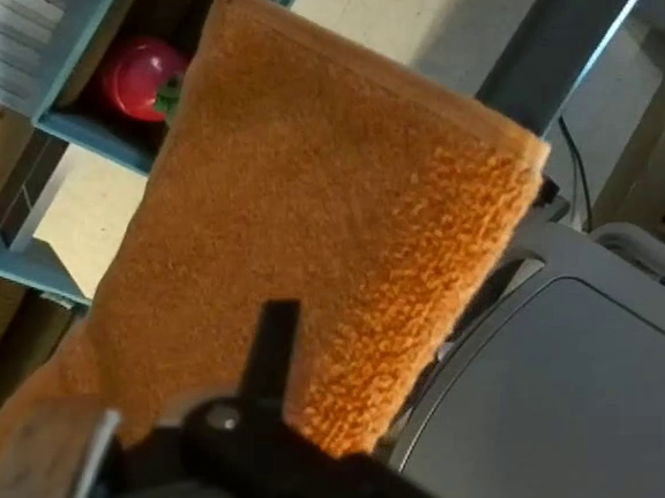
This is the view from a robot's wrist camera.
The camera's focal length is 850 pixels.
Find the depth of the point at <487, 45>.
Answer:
Around 1.309 meters.
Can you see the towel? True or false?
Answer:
True
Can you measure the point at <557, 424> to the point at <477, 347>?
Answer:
Looks like 0.145 meters.
